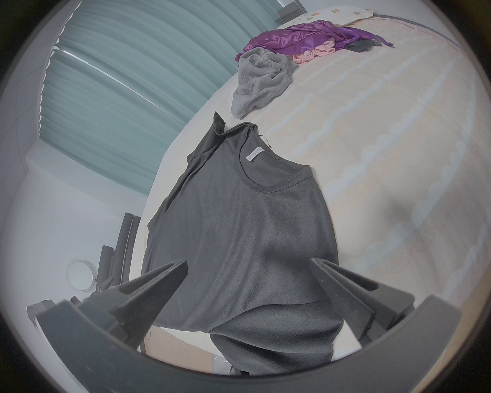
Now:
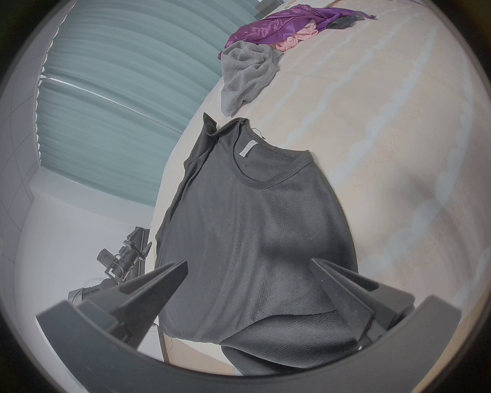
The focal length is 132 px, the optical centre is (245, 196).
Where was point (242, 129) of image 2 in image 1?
[250, 134]
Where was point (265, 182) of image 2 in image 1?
[267, 187]
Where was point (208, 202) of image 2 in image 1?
[209, 198]
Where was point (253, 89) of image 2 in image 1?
[265, 97]
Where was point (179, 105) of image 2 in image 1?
[186, 96]
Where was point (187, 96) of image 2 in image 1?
[196, 89]
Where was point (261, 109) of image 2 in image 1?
[270, 118]
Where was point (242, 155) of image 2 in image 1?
[248, 159]
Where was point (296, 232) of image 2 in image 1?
[290, 234]
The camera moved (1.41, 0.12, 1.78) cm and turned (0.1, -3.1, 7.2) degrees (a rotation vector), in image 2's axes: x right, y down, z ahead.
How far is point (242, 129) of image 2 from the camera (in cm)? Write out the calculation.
Match in image 1: (250, 134)
Lens distortion: small
With the camera's turn undone = (250, 134) rotated by (-0.1, 3.1, -7.2) degrees = (249, 134)
Parallax in x = 249 - 242 = 7 px, too small to triangulate
Estimated depth ≈ 24.1 cm
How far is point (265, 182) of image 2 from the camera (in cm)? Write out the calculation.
Match in image 1: (267, 187)
Lens distortion: small
With the camera's turn undone = (267, 187) rotated by (-0.1, 3.1, -7.2) degrees = (273, 184)
Parallax in x = 273 - 265 = 8 px, too small to triangulate
Estimated depth ≈ 16.2 cm
